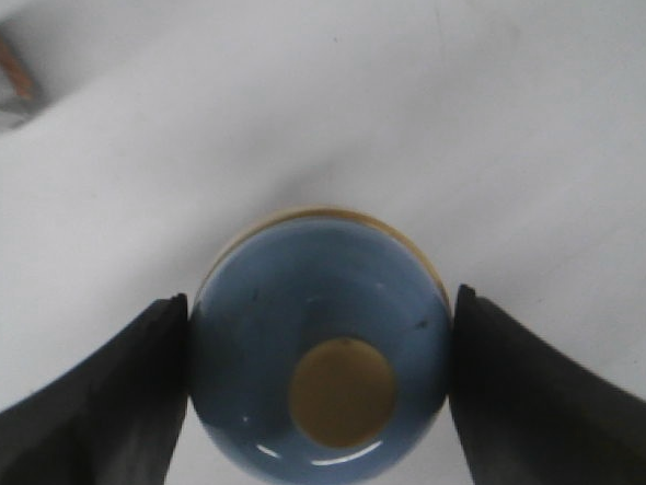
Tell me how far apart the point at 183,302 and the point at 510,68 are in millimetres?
181

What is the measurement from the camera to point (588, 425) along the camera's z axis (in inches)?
2.78

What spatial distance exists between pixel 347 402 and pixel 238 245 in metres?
0.037

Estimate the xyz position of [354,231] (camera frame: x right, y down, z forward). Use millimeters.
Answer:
(6, -2, 105)

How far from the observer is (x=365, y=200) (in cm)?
22.3

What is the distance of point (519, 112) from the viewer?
230 millimetres

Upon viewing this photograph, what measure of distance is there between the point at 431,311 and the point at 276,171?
0.412ft

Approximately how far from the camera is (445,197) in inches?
8.97

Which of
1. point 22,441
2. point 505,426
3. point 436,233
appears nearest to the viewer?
point 22,441

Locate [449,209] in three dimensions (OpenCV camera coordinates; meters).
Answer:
(0.054, -0.014, 0.228)

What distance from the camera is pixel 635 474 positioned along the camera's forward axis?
0.207 ft

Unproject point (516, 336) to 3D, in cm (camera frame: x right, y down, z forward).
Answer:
(3.3, 1.6, 9.4)

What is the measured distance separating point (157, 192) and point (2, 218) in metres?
0.057

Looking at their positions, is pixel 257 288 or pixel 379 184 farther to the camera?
pixel 379 184

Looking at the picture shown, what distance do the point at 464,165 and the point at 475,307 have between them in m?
0.134

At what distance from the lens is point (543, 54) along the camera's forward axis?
0.756 feet

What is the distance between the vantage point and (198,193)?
21.4 centimetres

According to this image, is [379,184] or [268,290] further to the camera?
[379,184]

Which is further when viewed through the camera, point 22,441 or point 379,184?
point 379,184

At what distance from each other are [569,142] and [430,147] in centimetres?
6.3

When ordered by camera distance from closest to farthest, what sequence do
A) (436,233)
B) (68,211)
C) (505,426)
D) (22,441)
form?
(22,441), (505,426), (68,211), (436,233)

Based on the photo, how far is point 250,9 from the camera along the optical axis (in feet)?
0.701

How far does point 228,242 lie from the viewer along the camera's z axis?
216 mm
